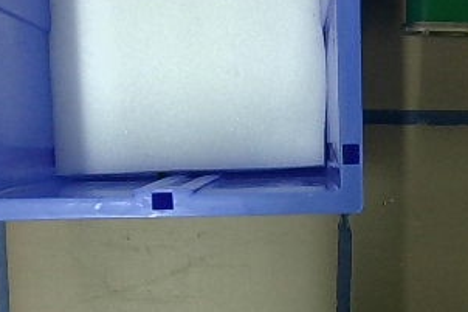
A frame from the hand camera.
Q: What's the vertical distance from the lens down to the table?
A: 49.7 cm
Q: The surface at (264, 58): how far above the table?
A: 3.3 cm
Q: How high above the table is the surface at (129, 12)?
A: 3.4 cm
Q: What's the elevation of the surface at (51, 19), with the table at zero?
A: 3.5 cm
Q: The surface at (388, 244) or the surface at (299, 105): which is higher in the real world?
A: The surface at (299, 105)
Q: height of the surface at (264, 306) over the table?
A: 0.0 cm
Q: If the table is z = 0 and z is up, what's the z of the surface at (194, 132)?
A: 3.4 cm
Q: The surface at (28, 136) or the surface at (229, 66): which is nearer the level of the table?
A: The surface at (229, 66)
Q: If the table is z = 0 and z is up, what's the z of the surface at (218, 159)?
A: 3.4 cm
